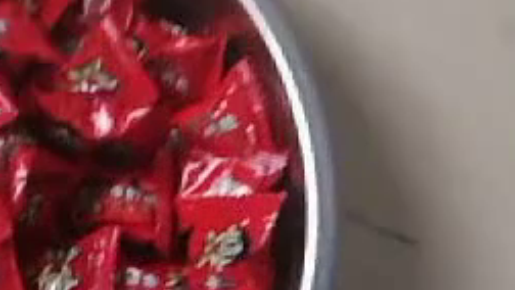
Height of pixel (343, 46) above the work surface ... 0.0 centimetres.
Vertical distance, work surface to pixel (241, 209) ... 2.8 centimetres.
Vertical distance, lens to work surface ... 27.5 centimetres.
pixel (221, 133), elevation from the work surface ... 2.0 centimetres.
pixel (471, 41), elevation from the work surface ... 0.0 centimetres.
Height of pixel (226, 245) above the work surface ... 2.9 centimetres.
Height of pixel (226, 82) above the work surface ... 1.9 centimetres.
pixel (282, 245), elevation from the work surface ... 2.8 centimetres.
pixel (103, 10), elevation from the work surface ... 1.7 centimetres.
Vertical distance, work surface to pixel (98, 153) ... 1.9 centimetres.
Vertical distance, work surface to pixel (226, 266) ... 3.1 centimetres.
